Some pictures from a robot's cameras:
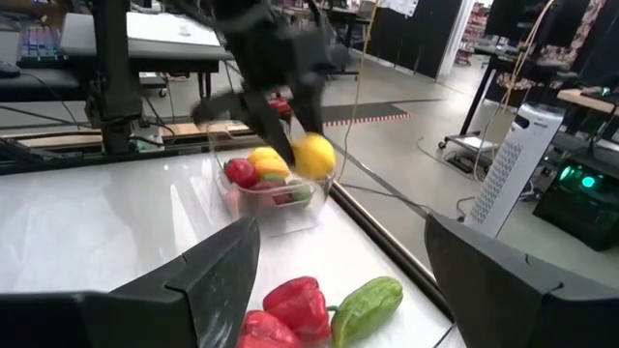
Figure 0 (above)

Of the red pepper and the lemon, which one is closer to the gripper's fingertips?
the lemon
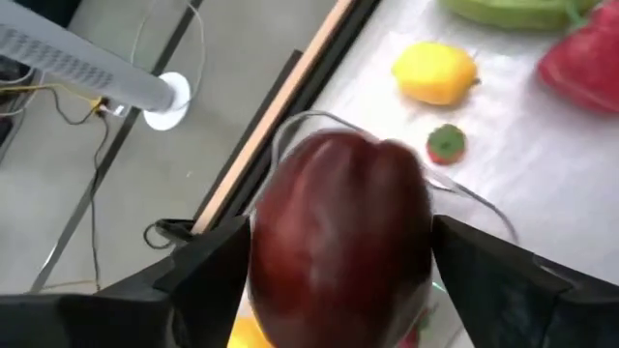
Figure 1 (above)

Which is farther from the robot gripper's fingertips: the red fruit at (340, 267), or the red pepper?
the red pepper
